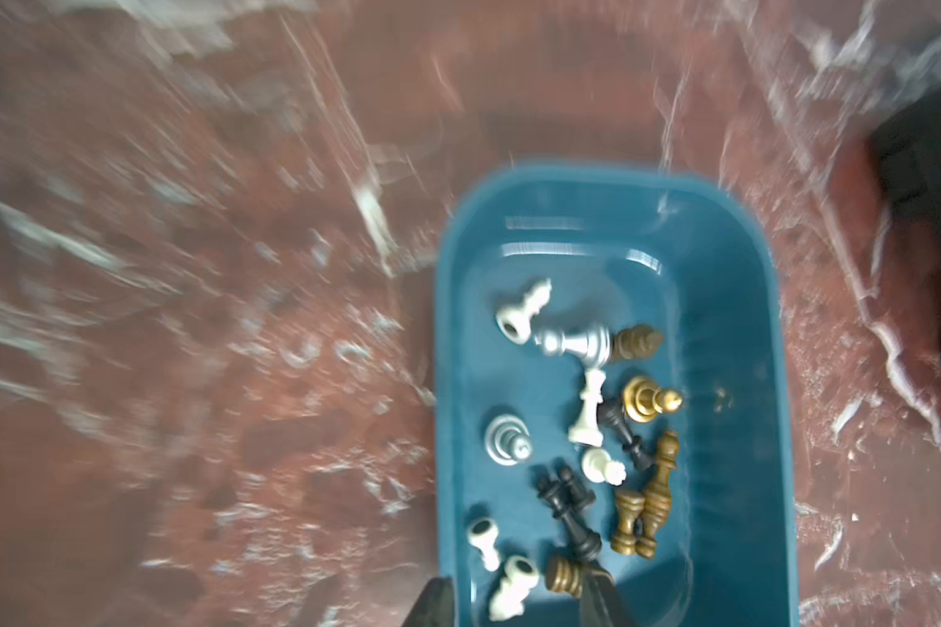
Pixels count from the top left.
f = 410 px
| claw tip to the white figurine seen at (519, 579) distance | 0.13 m. |
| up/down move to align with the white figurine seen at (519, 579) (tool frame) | 0.10 m down. |
